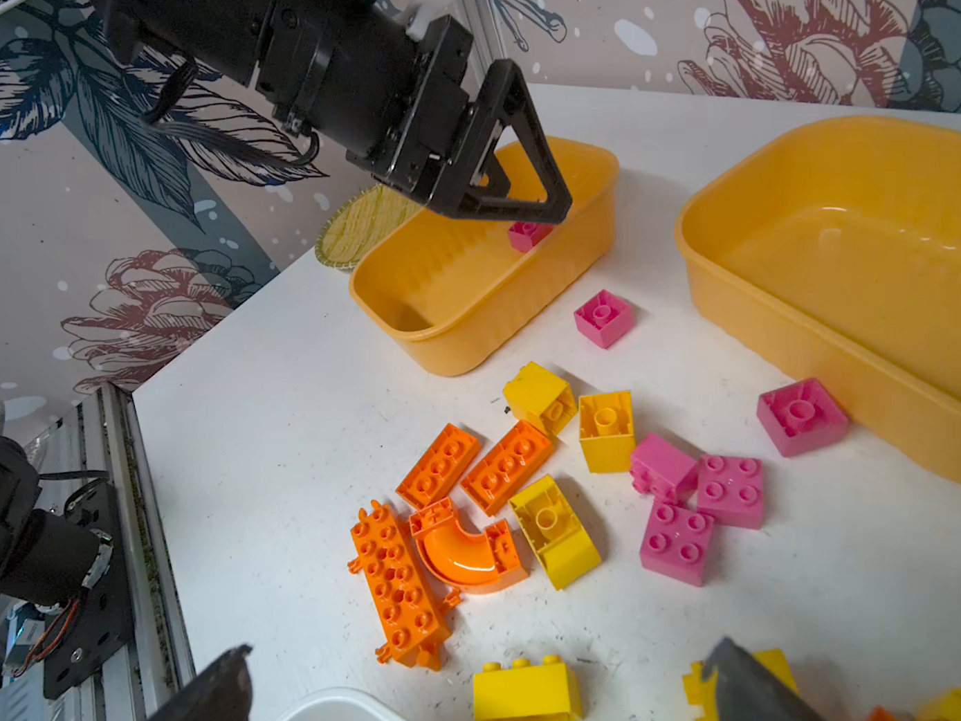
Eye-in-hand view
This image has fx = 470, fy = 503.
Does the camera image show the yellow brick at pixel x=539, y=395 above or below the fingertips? above
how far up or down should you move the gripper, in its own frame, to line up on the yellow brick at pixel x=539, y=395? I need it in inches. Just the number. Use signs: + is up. -2.2
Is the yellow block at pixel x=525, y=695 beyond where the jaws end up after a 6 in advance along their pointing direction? nope
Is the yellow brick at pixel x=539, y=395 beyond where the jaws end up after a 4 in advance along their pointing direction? yep
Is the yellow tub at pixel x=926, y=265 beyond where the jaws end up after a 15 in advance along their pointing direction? nope
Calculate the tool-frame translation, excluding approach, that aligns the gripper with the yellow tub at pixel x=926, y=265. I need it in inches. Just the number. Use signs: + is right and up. (11.6, 1.0)
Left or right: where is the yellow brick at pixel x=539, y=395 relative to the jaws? right
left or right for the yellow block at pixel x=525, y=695 right
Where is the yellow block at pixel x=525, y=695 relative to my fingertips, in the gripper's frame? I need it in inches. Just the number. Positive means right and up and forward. (0.8, -5.1, 3.1)
